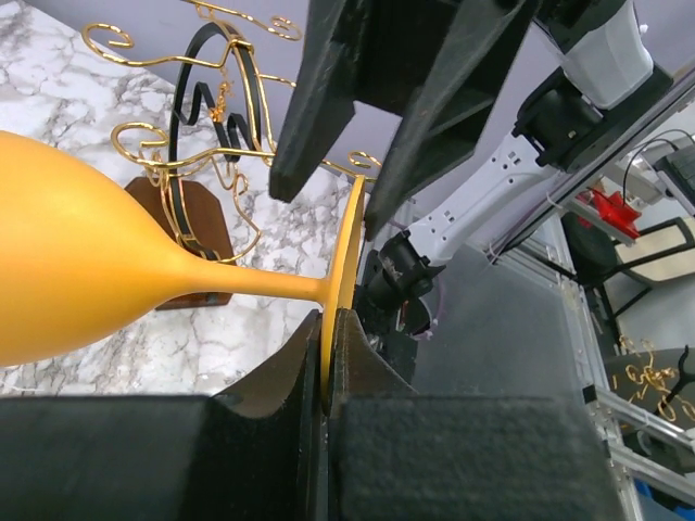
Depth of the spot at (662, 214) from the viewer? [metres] Around 1.737 metres.
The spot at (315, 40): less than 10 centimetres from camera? No.
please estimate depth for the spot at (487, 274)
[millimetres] Somewhere near 889 millimetres.
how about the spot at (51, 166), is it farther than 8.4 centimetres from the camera Yes.
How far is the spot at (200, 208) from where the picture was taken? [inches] Depth: 24.4 inches.
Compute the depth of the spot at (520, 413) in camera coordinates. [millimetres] Looks like 33 millimetres.
